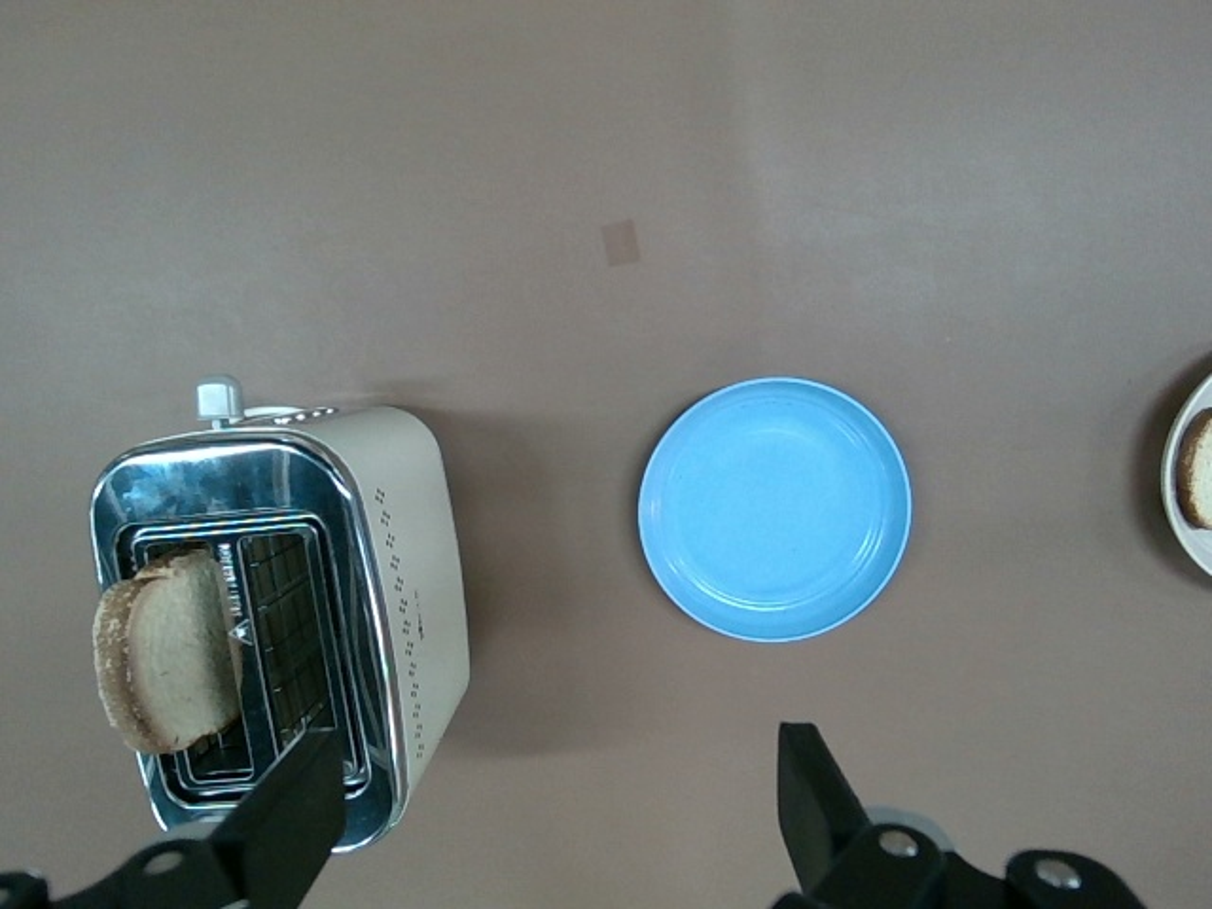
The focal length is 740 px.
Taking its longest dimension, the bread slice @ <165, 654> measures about 0.10 meters.
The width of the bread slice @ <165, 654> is 0.07 meters.
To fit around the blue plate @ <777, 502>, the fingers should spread 0.20 meters.
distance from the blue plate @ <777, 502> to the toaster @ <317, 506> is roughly 0.32 meters
